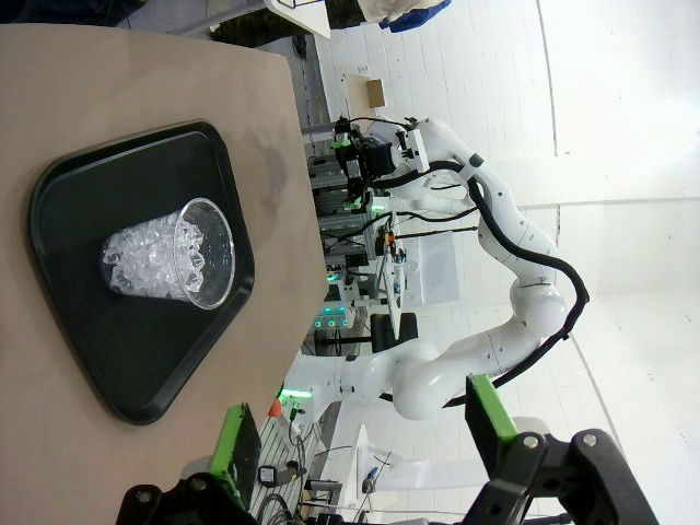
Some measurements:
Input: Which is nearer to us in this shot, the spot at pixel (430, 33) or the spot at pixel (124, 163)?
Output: the spot at pixel (124, 163)
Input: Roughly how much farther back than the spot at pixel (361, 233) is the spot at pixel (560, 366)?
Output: 1.3 ft
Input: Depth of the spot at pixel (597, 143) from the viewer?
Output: 10.0 ft
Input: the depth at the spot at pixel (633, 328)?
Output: 9.9 ft
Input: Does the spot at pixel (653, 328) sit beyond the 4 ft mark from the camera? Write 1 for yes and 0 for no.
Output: 1
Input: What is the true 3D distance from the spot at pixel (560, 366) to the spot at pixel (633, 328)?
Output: 3.0 ft
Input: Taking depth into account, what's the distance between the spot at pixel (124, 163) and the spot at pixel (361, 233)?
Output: 7.3 ft
